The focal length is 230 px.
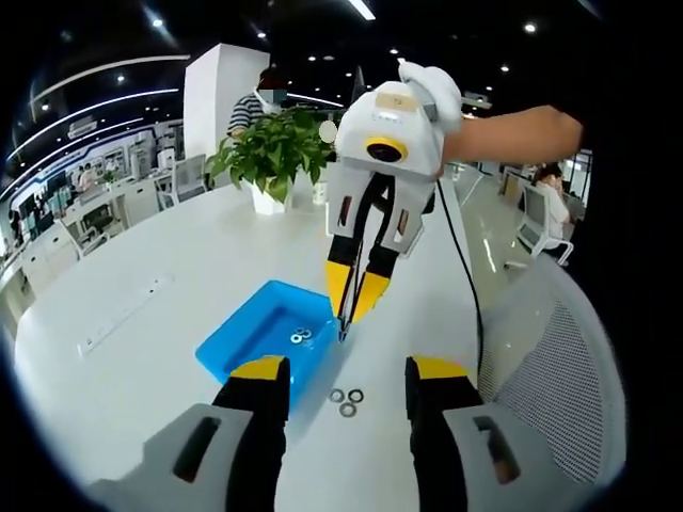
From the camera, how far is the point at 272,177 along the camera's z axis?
1.905ft

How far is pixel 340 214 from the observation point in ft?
0.601

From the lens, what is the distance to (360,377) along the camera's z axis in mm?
251

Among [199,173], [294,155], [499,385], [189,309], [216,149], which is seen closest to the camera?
[499,385]

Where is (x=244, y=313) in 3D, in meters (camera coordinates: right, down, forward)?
(-0.135, 0.076, 0.275)

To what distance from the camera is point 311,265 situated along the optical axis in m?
0.460

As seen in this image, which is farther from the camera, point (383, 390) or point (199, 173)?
point (199, 173)

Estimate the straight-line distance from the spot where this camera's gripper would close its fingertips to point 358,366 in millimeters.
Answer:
170

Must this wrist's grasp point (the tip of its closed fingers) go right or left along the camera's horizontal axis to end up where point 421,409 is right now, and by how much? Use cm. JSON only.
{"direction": "right", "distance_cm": 2.4}

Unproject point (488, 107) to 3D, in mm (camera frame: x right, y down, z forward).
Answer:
(3246, -3407, 3504)

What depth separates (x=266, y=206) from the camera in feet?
2.247

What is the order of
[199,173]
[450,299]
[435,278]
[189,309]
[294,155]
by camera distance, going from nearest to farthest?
[189,309]
[450,299]
[435,278]
[294,155]
[199,173]

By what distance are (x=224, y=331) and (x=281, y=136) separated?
494 mm

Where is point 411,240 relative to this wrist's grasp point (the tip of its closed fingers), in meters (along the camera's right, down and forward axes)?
(0.048, -0.071, 0.056)

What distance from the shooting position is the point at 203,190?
2.112 m

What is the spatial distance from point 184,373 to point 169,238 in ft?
1.672

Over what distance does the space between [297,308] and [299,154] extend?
43.8cm

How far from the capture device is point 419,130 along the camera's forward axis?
10.8cm

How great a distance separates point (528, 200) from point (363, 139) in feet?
6.856

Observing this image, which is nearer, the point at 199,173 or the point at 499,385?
the point at 499,385

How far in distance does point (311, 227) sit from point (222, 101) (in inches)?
116.78

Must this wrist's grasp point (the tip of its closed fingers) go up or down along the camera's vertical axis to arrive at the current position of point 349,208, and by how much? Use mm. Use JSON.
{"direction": "up", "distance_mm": 98}

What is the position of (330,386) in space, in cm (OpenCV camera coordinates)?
(-1.8, 15.5, 23.7)

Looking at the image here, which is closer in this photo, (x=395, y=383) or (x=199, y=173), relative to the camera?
(x=395, y=383)

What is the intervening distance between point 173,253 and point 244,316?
385mm

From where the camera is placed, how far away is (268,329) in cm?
30.5

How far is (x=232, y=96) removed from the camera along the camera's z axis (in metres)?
2.237
